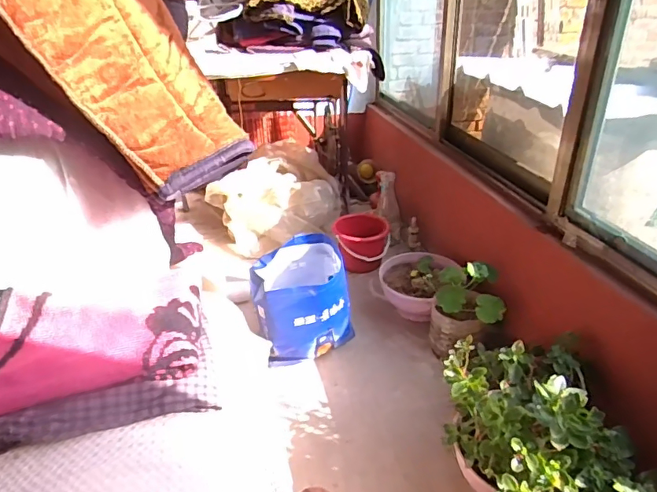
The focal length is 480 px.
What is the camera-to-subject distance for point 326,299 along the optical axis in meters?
1.337

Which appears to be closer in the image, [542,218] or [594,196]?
[542,218]

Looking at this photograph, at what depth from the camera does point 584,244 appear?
1141 mm

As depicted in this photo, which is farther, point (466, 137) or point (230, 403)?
point (466, 137)

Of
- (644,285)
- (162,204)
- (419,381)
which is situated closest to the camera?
(162,204)

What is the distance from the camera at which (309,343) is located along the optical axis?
1.395m

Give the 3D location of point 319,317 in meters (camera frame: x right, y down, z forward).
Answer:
(-0.021, 0.198, 1.344)

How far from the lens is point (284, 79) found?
2031 mm

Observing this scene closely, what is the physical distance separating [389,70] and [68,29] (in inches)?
93.94

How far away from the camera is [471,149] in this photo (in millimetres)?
1822

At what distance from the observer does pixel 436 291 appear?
1426 millimetres

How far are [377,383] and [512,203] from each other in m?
0.689

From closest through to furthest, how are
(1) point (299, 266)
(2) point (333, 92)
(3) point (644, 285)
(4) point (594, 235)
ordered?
(3) point (644, 285) → (4) point (594, 235) → (1) point (299, 266) → (2) point (333, 92)

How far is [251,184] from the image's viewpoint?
2196mm

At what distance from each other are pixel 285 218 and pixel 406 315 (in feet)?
2.402

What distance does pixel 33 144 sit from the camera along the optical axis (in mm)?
652

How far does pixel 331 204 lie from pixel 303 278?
783 mm

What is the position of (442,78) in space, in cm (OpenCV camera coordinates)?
(46.3, -67.7, 190.1)

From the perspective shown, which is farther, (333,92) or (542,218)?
(333,92)

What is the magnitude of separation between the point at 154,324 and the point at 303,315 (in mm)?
770

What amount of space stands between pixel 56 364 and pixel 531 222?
1.214 metres

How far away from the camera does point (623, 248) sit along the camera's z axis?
105.9 centimetres

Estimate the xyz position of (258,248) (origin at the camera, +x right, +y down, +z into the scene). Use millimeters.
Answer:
(-291, 11, 2064)
